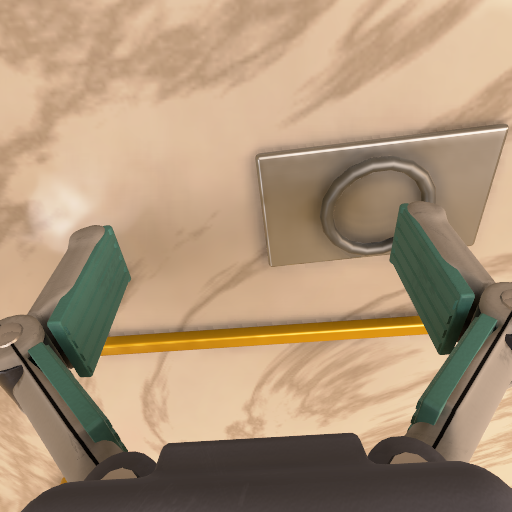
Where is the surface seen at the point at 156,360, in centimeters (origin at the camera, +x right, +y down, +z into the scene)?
(-6.3, 6.6, 24.1)

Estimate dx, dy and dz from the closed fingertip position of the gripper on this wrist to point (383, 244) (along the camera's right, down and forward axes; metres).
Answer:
(0.059, 0.000, 0.041)

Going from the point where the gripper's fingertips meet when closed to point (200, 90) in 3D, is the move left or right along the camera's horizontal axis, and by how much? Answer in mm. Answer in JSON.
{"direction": "left", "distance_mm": 21}

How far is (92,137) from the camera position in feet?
0.494

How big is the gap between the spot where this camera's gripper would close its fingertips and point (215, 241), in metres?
0.051

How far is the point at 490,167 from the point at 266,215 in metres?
0.095

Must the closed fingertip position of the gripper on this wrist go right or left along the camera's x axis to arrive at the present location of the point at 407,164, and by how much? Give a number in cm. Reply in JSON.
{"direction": "right", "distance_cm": 6.0}

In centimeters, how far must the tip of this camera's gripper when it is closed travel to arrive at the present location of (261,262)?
5.7

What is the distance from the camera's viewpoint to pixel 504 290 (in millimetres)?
92

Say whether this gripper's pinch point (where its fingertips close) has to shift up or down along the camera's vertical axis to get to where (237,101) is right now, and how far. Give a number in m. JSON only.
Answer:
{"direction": "up", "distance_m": 0.053}

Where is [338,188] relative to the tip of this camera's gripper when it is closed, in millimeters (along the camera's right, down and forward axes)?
(33, -22, 20)

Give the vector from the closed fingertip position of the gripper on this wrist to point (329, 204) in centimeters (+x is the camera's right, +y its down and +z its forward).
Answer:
(3.1, -1.6, 2.4)

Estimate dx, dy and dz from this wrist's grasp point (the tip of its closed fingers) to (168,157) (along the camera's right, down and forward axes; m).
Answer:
(-0.036, -0.035, 0.020)

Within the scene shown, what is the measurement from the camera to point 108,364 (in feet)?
0.797

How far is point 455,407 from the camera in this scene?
72 millimetres

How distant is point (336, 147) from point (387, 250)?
5.6 cm

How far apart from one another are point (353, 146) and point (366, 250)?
0.050m

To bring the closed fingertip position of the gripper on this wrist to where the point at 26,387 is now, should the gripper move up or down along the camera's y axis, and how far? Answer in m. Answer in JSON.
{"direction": "down", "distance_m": 0.036}

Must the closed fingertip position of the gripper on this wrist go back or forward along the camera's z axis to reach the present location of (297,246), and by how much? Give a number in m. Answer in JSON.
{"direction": "forward", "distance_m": 0.045}

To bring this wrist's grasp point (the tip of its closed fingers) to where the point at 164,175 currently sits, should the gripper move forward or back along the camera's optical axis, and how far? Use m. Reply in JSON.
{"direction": "forward", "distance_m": 0.025}
